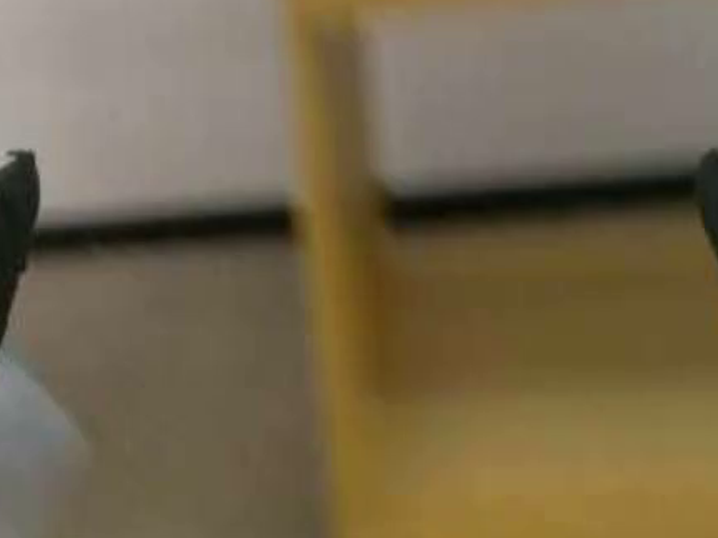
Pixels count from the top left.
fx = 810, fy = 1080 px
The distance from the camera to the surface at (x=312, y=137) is 55.9 cm.
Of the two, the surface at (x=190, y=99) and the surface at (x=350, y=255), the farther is the surface at (x=190, y=99).
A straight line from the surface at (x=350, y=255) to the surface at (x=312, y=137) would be 15.3 cm long.
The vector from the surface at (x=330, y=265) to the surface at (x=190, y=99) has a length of 60.0 cm.
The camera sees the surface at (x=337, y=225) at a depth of 64.2 cm.
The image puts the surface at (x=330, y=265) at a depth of 62.0 cm.
